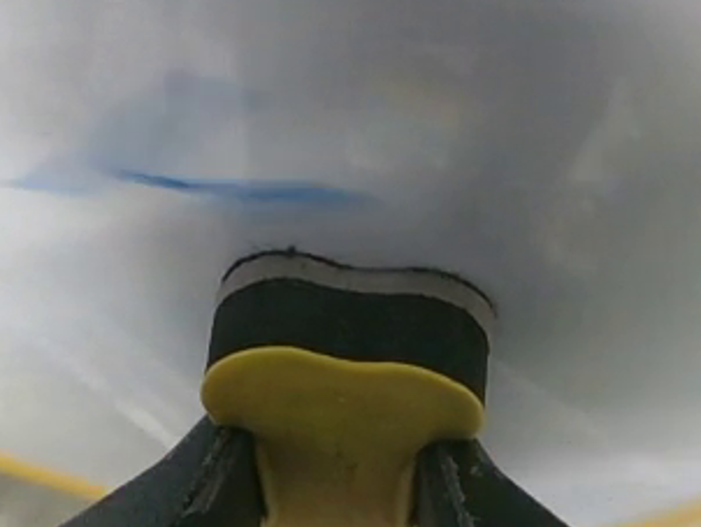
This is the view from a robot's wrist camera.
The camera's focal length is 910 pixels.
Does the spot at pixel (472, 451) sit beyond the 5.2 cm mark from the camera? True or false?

true

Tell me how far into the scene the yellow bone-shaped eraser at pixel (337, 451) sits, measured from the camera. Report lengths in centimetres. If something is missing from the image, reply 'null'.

12.5 cm

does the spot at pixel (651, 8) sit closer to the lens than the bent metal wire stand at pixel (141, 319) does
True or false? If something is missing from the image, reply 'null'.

null

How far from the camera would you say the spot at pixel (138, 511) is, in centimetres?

9.3 cm

